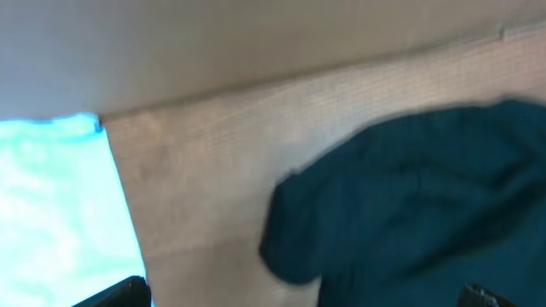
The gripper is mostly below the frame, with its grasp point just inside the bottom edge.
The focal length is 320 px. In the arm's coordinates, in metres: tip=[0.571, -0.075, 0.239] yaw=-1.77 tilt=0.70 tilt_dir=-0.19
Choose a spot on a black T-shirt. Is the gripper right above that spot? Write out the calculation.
Black T-shirt: pixel (466, 194)
Spot straight below the gripper: (304, 270)
Error right in the picture ≈ 0.171 m
Error up in the picture ≈ 0.078 m
Picture right, in the arm's axes = (cos(yaw), sin(yaw)) = (cos(-1.77), sin(-1.77)) = (-0.198, -0.980)
Picture up, in the arm's axes = (-sin(yaw), cos(yaw)) = (0.980, -0.198)
Move = error right × picture right + error up × picture up = 0.171 × (-0.198, -0.980) + 0.078 × (0.980, -0.198) = (0.043, -0.183) m
Goal = tip + move = (0.571, -0.075) + (0.043, -0.183) = (0.614, -0.258) m
Length of the move = √(0.043² + (-0.183)²) = 0.188 m
Lined up (within 0.02 m)? 0.188 ≥ 0.02, so no
